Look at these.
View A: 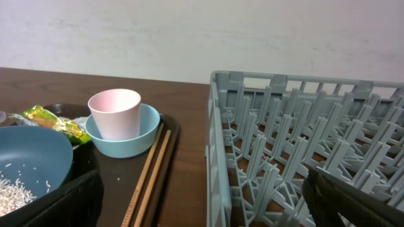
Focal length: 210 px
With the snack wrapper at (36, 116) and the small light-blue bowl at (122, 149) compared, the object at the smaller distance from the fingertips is the small light-blue bowl.
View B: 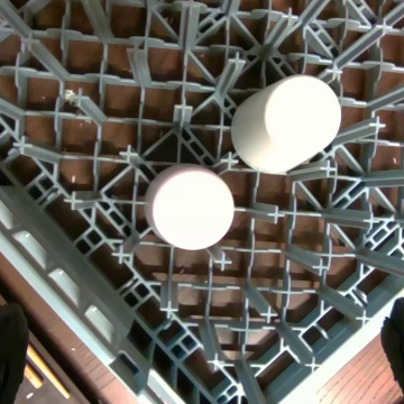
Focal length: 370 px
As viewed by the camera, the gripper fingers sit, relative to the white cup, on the left.
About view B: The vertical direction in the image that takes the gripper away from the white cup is down.
